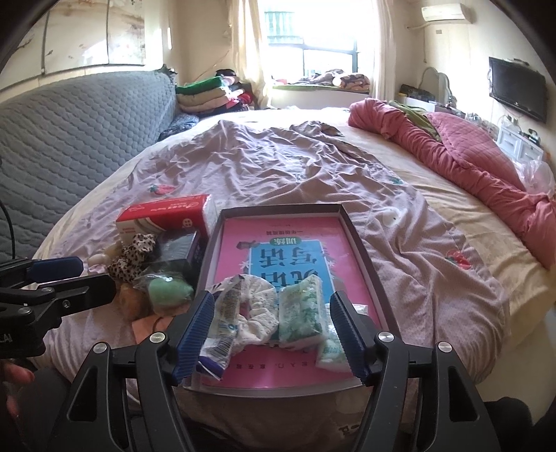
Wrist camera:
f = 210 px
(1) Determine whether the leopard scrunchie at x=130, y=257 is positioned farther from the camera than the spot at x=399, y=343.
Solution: yes
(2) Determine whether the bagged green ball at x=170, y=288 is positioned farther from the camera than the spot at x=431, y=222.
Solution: no
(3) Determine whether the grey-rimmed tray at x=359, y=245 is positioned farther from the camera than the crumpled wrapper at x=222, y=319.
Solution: yes
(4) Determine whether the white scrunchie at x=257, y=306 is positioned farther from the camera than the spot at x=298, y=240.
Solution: no
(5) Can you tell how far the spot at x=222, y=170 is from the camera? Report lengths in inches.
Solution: 23.2 in
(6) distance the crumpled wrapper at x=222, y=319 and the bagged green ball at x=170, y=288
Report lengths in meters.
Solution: 0.086 m
